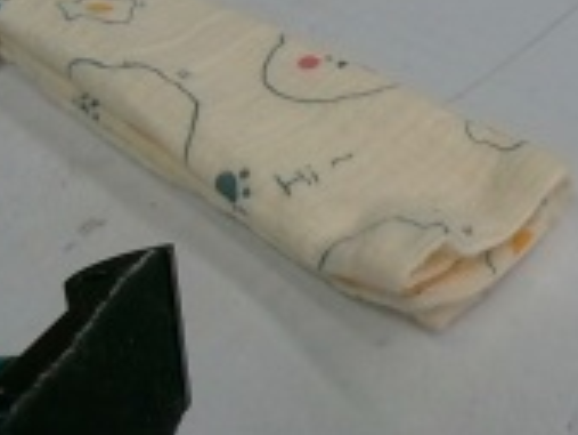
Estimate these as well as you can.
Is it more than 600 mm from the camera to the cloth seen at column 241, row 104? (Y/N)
N.

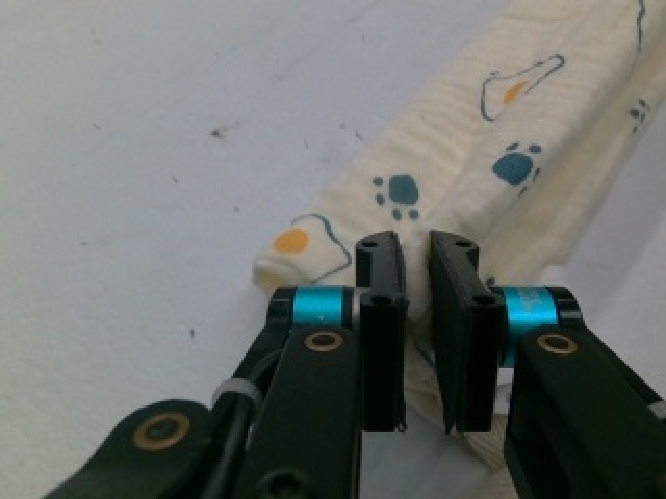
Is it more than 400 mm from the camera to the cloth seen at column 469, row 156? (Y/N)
N.

